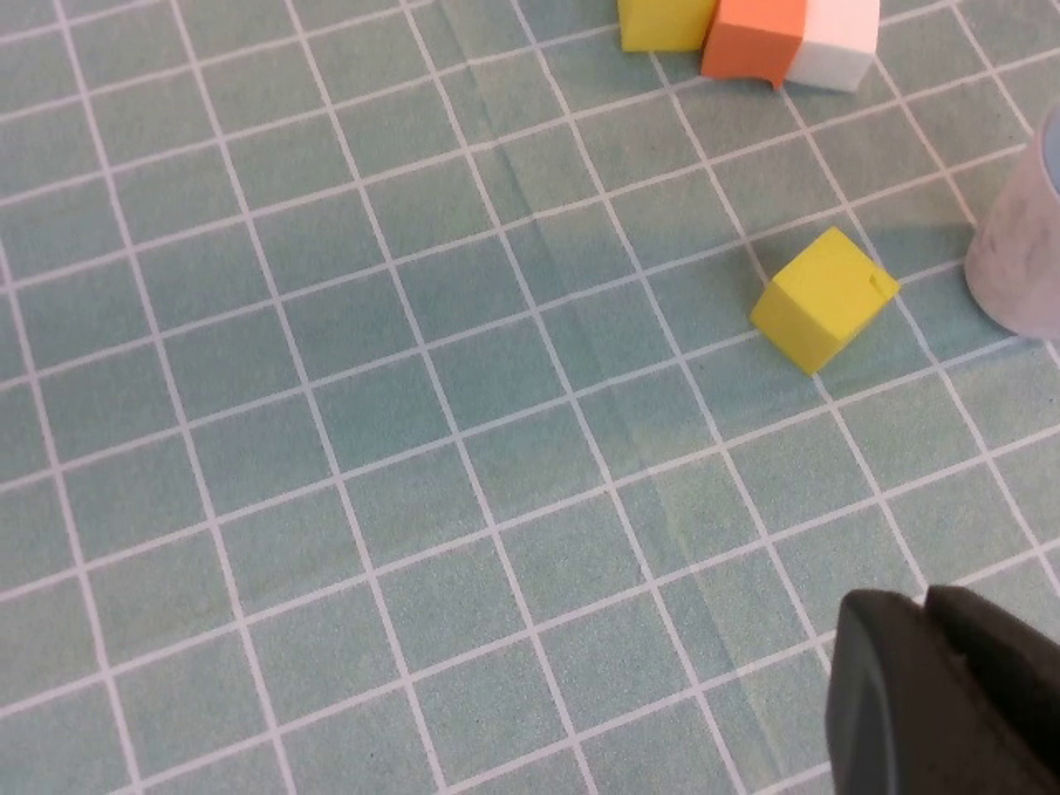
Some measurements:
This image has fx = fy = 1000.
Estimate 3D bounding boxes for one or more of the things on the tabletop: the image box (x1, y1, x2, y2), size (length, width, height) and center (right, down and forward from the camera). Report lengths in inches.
- yellow cube: [750, 227, 899, 374]; [1.5, 1.4, 1.5]; [4.4, -1.3, 15.5] in

